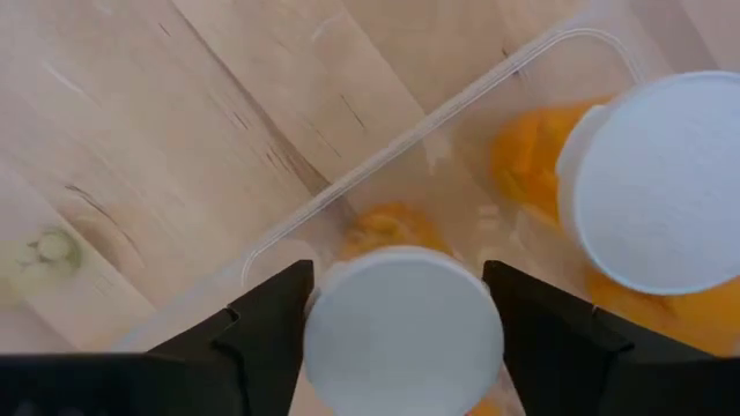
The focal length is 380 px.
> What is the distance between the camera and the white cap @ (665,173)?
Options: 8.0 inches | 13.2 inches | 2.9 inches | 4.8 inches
2.9 inches
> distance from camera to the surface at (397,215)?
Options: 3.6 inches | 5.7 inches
5.7 inches
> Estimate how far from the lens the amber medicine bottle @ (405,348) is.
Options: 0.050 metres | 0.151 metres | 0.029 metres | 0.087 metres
0.087 metres
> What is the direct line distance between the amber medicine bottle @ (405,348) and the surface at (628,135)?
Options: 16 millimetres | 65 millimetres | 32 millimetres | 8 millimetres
65 millimetres
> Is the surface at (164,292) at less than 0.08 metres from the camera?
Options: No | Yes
No
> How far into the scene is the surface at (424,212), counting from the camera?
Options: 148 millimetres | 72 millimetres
148 millimetres
